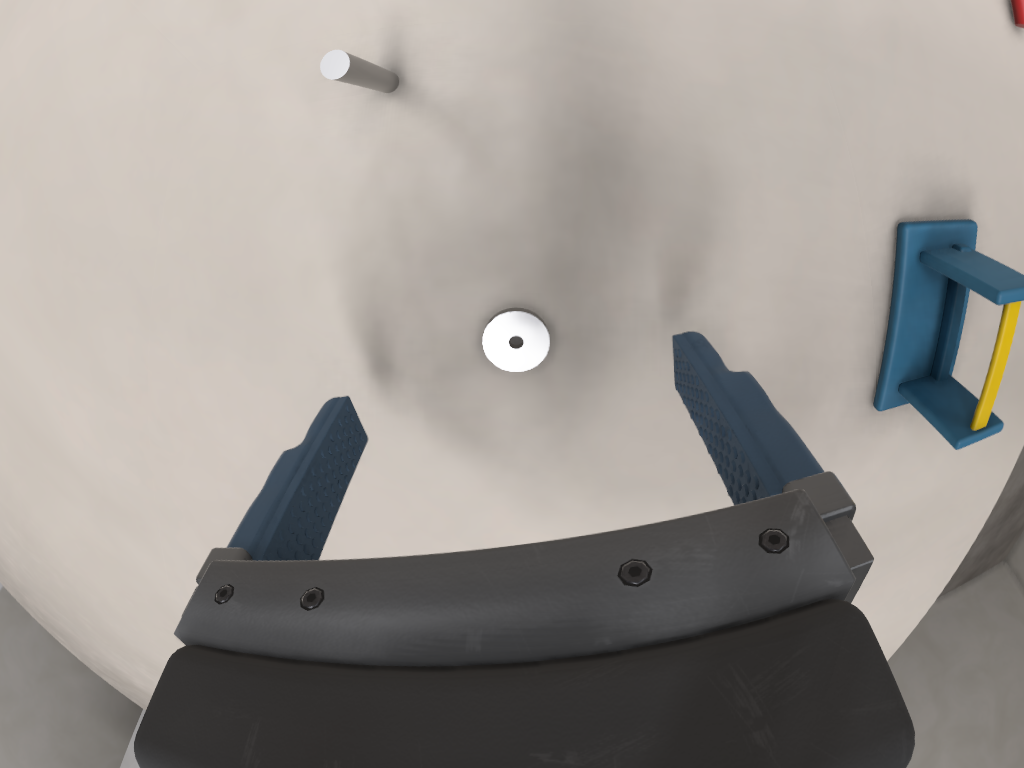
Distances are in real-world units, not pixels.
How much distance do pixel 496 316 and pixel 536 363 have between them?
0.083 ft

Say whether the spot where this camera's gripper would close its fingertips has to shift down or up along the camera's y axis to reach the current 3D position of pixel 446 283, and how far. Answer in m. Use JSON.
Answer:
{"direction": "up", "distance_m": 0.040}

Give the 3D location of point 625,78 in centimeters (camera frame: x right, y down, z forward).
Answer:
(3.9, -10.4, 13.2)

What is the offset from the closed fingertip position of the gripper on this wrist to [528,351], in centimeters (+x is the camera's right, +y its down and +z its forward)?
(0.7, -1.5, 2.7)

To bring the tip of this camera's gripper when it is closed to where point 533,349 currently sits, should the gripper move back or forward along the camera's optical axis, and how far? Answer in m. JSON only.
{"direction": "forward", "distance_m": 0.026}

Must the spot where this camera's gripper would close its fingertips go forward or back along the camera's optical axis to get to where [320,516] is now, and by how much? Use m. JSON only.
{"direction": "back", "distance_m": 0.032}

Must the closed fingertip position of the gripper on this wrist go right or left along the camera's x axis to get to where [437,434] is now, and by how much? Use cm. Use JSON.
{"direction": "left", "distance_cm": 3.3}

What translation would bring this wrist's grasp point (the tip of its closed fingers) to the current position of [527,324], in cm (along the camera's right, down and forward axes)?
(0.7, -2.5, 2.1)

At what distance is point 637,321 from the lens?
7.01 inches

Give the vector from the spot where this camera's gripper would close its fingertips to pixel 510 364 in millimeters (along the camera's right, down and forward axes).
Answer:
(0, -10, 30)

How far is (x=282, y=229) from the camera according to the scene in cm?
16.0

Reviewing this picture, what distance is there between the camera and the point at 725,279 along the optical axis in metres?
0.17

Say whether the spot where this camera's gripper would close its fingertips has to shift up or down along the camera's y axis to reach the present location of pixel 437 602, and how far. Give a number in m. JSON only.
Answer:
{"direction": "down", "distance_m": 0.029}

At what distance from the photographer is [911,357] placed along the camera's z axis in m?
0.17

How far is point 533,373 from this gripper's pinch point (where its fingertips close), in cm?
3.8

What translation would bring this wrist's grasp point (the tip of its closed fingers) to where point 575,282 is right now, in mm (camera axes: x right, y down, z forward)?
(25, -40, 16)

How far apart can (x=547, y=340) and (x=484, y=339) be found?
0.02m

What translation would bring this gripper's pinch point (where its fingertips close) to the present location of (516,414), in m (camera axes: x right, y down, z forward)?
(0.003, 0.011, 0.047)

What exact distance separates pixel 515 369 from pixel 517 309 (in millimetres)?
25

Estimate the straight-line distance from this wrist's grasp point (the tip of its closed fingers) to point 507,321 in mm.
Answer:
33
